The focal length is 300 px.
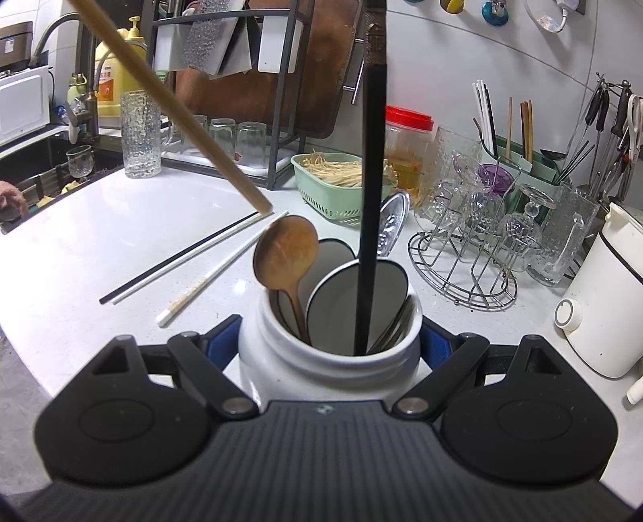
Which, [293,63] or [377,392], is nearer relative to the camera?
[377,392]

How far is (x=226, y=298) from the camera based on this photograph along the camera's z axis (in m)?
0.274

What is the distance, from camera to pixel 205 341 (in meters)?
0.092

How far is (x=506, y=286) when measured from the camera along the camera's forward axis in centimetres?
34.5

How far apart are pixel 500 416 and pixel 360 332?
0.058m

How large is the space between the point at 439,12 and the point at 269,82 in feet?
1.151

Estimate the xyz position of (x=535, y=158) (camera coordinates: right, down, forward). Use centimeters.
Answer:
(39.4, -16.6, 43.9)

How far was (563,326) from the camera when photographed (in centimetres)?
27.3

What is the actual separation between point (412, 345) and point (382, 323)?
1.5cm

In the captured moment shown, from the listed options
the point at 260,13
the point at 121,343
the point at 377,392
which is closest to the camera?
the point at 121,343

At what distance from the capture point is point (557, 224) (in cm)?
31.7

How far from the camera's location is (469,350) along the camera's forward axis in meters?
0.078

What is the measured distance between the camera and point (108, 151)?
0.585 m

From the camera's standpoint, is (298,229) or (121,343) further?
(298,229)

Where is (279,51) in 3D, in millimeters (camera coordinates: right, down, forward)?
(-68, -294, 375)

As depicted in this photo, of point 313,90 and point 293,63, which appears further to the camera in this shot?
point 313,90

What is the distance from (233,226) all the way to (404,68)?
1.371ft

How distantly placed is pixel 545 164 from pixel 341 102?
413mm

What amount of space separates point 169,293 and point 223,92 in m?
0.439

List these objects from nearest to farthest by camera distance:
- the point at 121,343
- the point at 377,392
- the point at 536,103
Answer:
the point at 121,343 → the point at 377,392 → the point at 536,103

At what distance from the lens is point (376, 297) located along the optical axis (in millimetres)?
109

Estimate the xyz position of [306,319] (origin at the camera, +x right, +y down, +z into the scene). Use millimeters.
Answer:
(-6, 25, 100)

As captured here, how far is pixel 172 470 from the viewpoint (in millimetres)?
35
